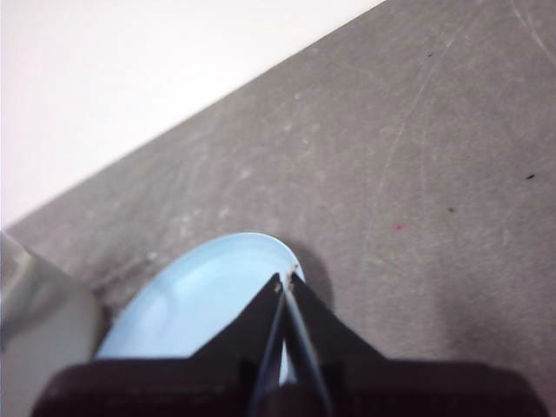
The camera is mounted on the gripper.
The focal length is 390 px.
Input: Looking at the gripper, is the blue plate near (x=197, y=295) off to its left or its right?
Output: left
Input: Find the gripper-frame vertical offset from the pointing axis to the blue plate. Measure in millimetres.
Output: 129 mm down
